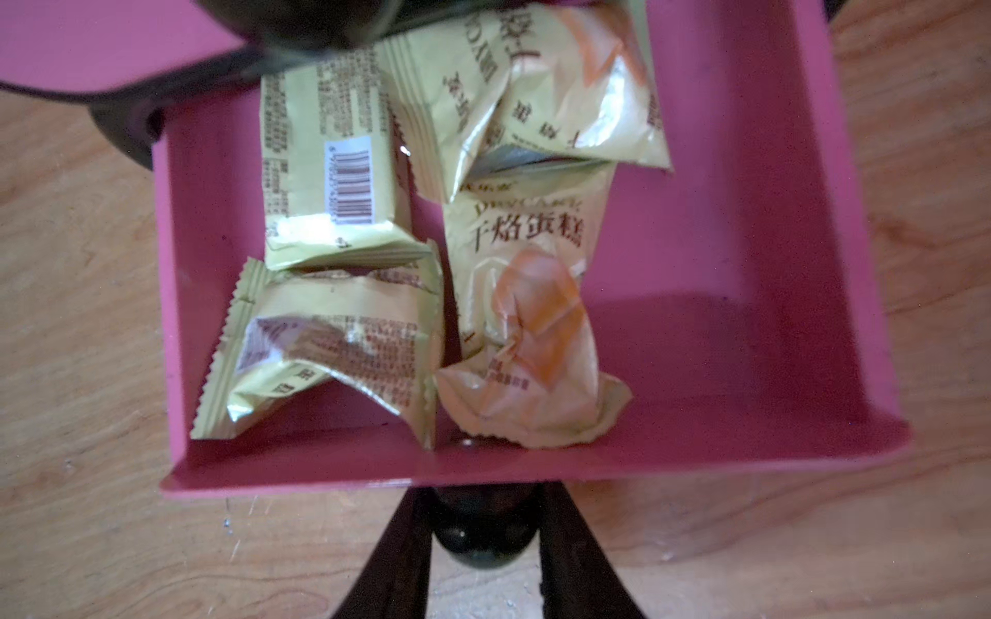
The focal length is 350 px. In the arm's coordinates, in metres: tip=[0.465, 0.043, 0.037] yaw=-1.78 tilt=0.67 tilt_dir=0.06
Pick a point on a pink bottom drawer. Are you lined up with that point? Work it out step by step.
Pink bottom drawer: at (734, 306)
Going straight down, the gripper lands at: (487, 500)
Gap right in the picture ≈ 0.071 m
Gap up in the picture ≈ 0.050 m
Picture right, in the arm's axes = (cos(yaw), sin(yaw)) = (cos(-1.78), sin(-1.78)) = (-0.208, -0.978)
Picture up, in the arm's axes = (-sin(yaw), cos(yaw)) = (0.978, -0.208)
Move = gap right × picture right + gap up × picture up = 0.071 × (-0.208, -0.978) + 0.050 × (0.978, -0.208) = (0.034, -0.080) m
Goal = tip + move = (0.465, 0.043) + (0.034, -0.080) = (0.499, -0.037) m
Length of the move = √(0.034² + (-0.080)²) = 0.087 m
Lined up (within 0.02 m)? 0.087 ≥ 0.02, so no
